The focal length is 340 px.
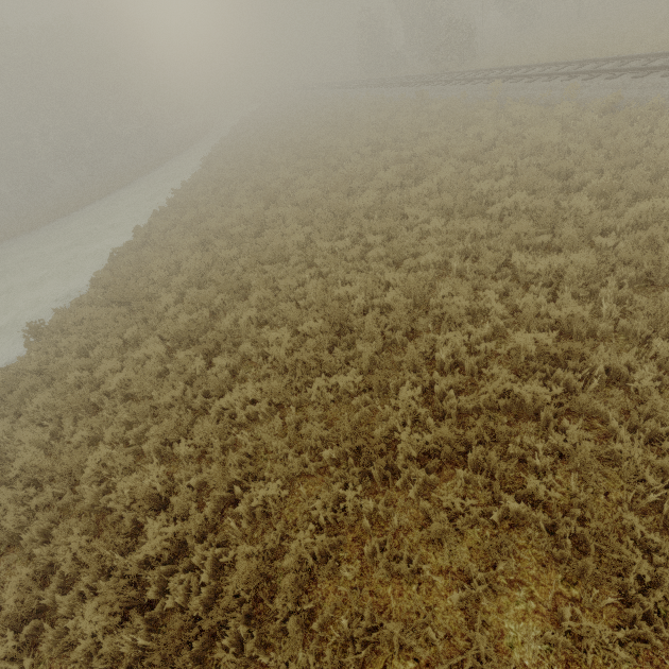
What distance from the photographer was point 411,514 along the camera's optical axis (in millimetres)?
4558

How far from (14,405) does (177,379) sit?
489 cm

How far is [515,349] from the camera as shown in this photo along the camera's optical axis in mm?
6028

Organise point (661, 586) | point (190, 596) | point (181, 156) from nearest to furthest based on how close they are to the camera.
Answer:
point (661, 586) → point (190, 596) → point (181, 156)

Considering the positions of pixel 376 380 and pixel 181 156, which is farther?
pixel 181 156

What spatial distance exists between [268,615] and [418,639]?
1792 millimetres

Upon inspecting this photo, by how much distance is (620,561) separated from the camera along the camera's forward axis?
11.9 ft

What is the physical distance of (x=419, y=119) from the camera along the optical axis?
17.7 metres

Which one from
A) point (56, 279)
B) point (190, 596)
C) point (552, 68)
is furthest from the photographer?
point (56, 279)

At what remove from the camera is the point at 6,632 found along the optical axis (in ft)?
15.1

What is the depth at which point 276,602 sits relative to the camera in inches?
155

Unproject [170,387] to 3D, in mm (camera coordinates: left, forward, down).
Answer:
(3611, 7450, 1157)

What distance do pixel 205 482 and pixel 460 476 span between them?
4133 millimetres

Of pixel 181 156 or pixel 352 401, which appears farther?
pixel 181 156

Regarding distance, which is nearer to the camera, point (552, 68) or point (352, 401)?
point (352, 401)

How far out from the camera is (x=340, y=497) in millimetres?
4946

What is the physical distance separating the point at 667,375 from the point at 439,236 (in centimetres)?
556

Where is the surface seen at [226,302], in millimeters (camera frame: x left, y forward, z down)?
(3052, 9601, -917)

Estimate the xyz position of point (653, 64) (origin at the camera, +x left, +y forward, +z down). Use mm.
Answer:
(-12000, 12891, -10165)
